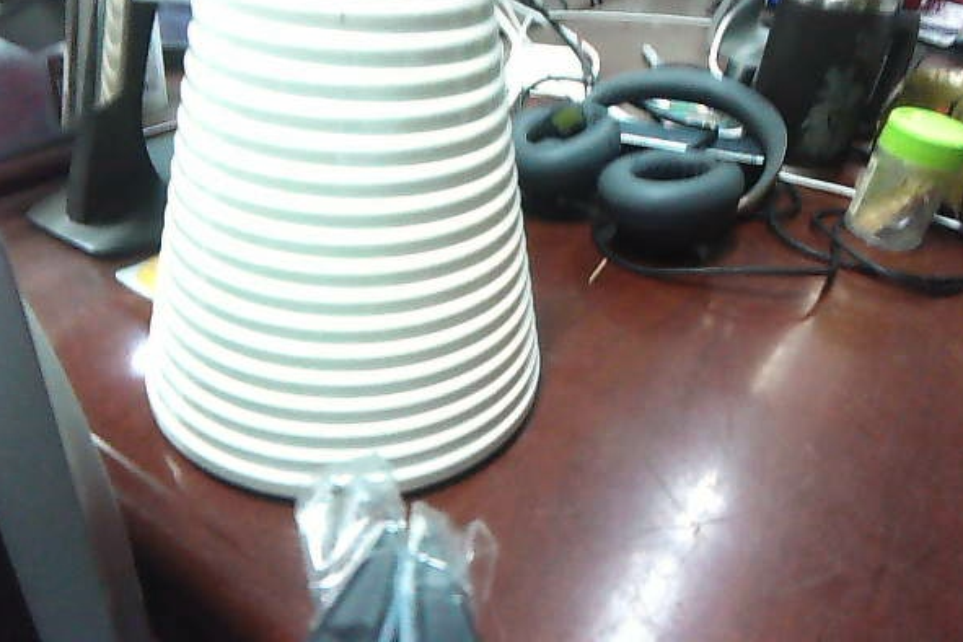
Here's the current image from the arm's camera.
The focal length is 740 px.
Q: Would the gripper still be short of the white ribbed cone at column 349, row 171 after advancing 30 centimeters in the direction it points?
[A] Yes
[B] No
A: B
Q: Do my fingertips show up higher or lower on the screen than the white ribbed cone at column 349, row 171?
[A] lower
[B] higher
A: A
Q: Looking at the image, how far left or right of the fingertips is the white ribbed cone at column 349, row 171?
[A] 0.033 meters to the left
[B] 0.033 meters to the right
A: A
